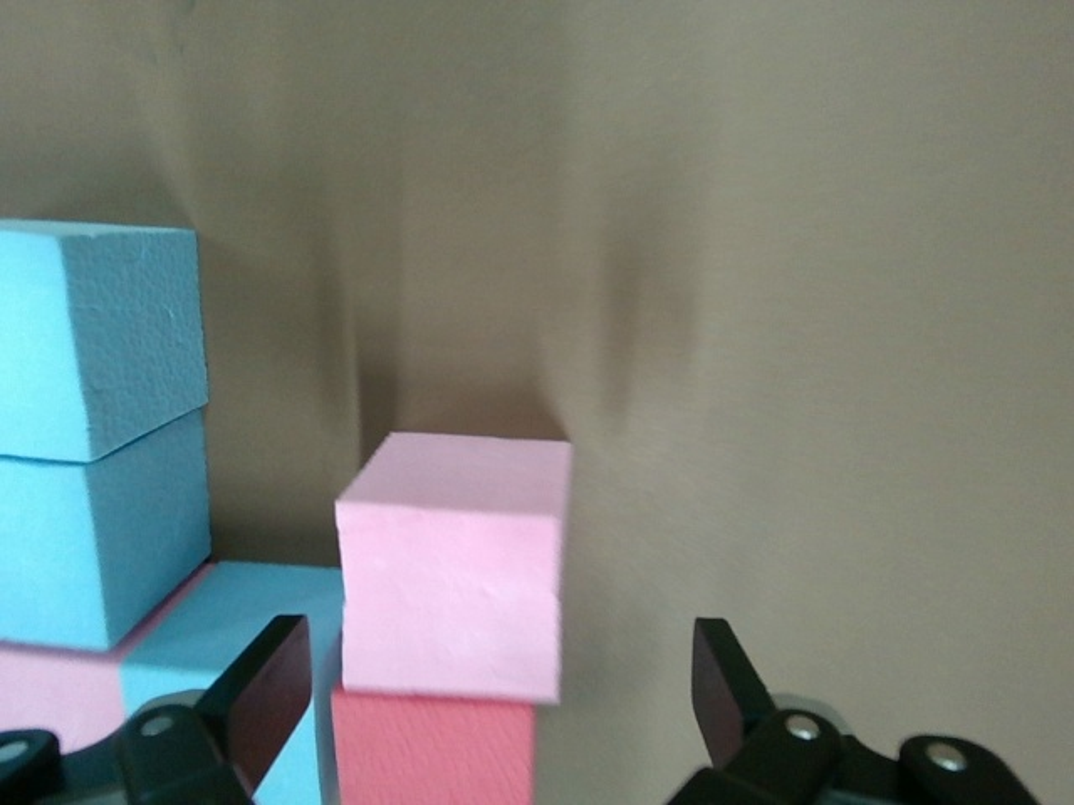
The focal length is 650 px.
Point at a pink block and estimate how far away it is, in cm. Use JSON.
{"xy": [448, 520], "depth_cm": 16.6}
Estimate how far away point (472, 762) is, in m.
0.188
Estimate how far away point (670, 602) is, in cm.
24.2
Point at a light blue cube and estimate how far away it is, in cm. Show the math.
Location: (103, 344)
Edges: (104, 225), (104, 455)
Size in the image = 455 - 225 = 230 px
Actual size ≈ 6.2 cm
Depth = focal length * actual size / size in the image = 650 * 6.2 / 230 = 17.5 cm
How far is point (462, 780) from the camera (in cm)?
19.0
